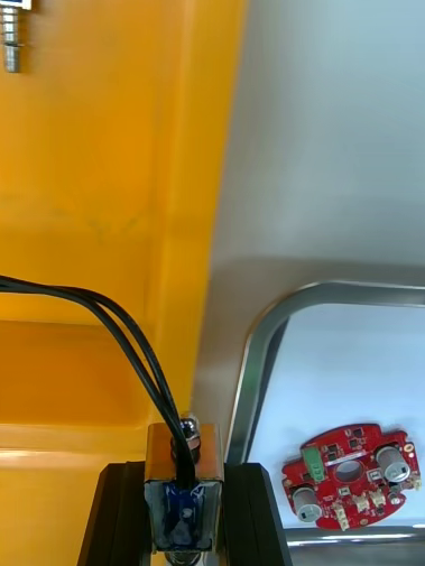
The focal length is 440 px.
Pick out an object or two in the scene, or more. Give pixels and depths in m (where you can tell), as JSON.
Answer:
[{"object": "yellow plastic bin", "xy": [74, 145], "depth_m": 0.188}, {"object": "round red circuit board", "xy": [353, 476], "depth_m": 0.310}, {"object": "shiny metal tray", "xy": [253, 370], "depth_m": 0.226}, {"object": "twin black cable", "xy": [96, 308]}]

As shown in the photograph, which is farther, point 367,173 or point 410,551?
point 410,551

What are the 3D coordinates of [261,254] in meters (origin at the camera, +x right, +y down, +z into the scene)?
(0.025, -0.015, 0.229)

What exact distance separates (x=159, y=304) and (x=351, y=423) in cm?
19.3

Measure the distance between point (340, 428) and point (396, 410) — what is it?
0.038m

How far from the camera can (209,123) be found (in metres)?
0.128

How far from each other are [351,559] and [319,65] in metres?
0.345

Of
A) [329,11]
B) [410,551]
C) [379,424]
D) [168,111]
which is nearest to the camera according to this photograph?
[168,111]

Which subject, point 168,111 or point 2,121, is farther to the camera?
point 2,121

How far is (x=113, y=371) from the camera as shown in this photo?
0.211 meters

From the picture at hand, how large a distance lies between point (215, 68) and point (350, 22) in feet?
0.309

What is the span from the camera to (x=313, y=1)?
17.5 cm

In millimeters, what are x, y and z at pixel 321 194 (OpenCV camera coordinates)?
(52, -43, 216)

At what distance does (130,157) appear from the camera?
194mm

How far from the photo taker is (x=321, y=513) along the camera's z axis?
0.296 metres

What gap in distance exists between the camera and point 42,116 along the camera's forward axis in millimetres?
181

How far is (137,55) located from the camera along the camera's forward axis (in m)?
0.174

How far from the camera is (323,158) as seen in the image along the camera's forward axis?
8.15 inches
